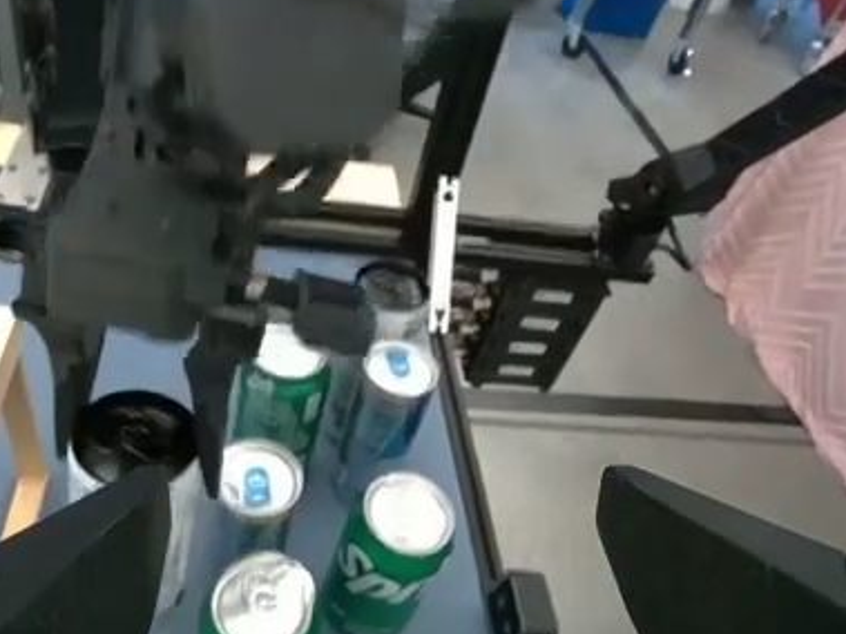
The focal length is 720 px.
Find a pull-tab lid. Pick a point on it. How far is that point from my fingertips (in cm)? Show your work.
Where the fingertips would meet: at (386, 499), depth ≈ 11.0 cm
Pull-tab lid: at (137, 434), depth ≈ 32.0 cm
Forward = object depth - fingertip depth = 32.0 - 11.0 = 21.0 cm
Right of the fingertips ≈ -9.1 cm
Down from the fingertips ≈ 0.8 cm
Distance = √(forward² + right² + down²) = √(21.0² + (-9.1)² + 0.8²) = 22.9 cm
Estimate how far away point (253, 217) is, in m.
0.266
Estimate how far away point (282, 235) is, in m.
0.783
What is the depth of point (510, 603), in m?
0.489
